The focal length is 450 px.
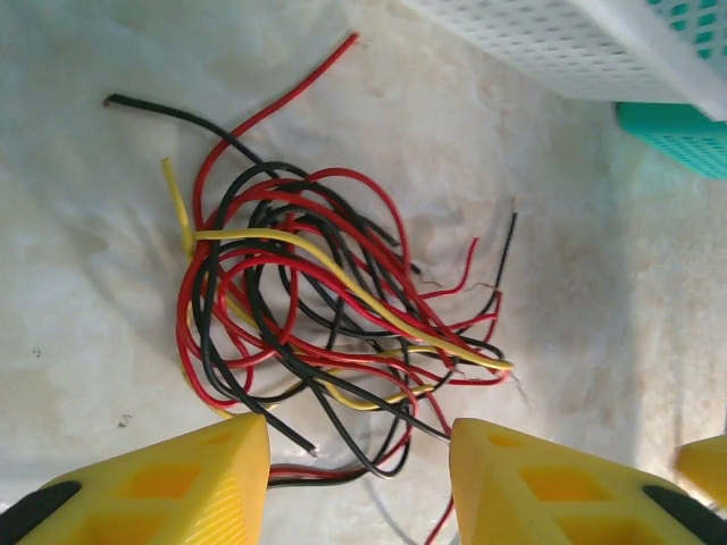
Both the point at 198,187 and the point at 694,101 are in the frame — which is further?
the point at 694,101

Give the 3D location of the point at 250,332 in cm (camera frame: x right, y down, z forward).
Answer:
(-4.5, 2.4, 19.1)

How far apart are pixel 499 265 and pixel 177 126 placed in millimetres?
204

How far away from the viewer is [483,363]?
0.640 ft

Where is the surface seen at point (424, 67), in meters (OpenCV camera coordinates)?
(0.037, -0.112, 0.238)

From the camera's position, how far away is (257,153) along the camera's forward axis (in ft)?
0.616

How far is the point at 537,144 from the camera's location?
0.987 ft

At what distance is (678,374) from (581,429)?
203mm

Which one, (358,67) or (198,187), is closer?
(198,187)

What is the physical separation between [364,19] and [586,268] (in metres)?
0.252

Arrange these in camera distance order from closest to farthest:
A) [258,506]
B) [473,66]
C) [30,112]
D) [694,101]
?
[258,506], [30,112], [694,101], [473,66]

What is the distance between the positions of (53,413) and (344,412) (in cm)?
12.3

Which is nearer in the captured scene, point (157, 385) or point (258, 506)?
point (258, 506)

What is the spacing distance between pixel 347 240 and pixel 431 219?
5.9 centimetres

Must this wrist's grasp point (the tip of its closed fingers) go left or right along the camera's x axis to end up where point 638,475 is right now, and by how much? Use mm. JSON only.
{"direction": "right", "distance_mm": 42}

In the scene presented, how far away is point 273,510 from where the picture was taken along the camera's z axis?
20.3 cm

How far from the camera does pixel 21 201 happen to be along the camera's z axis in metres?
0.143

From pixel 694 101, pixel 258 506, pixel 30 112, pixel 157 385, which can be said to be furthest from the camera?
pixel 694 101

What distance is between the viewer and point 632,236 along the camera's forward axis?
391mm

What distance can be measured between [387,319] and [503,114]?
17.3cm

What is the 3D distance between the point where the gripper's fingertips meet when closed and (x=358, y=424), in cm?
14.0

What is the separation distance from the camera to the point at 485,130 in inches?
10.61

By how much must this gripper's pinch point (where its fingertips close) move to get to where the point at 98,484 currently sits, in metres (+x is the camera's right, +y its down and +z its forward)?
(-0.038, -0.004, -0.030)

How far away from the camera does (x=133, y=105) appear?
0.157 meters

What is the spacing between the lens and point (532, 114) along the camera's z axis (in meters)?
0.295

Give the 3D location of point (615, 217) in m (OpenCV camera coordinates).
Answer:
(0.217, -0.049, 0.371)

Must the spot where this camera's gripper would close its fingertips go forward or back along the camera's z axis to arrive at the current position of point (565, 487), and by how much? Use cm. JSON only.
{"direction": "back", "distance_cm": 2.3}
